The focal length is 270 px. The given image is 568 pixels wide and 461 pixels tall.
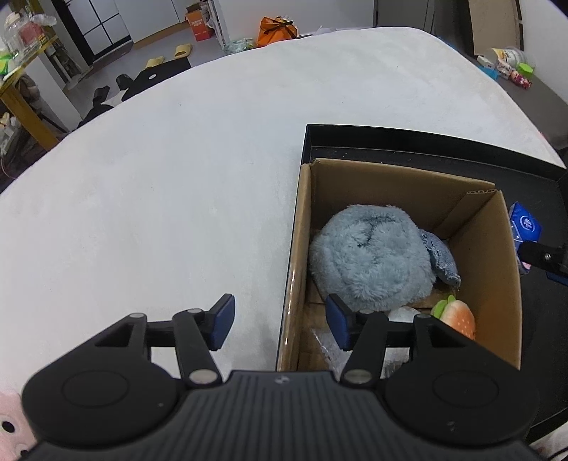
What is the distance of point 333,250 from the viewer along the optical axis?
0.508ft

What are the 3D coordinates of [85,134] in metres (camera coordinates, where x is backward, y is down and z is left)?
(-0.391, -0.203, 0.388)

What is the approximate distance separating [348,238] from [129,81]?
1.704 metres

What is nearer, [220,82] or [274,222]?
[274,222]

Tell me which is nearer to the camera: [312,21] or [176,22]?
[312,21]

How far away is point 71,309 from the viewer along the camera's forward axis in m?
0.242

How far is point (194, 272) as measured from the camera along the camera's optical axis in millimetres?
238

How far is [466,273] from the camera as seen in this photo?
0.166 m

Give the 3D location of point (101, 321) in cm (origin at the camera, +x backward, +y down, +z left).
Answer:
(-23.0, 9.2, 19.5)

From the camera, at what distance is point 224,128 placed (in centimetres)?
31.4

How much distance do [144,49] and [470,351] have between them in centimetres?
240.7

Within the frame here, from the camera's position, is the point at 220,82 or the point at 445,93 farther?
the point at 220,82

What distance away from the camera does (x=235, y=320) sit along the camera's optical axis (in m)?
0.214

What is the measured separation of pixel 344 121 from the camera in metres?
0.292

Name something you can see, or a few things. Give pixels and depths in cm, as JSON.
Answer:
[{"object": "cardboard box", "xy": [504, 284], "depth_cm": 11.8}, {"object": "blue plush toy", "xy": [369, 255], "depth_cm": 14.6}, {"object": "small burger toy", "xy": [457, 315], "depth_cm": 13.4}]

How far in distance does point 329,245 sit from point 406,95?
28.6cm

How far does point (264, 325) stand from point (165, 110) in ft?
1.165

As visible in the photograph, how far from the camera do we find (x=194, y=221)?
0.857ft
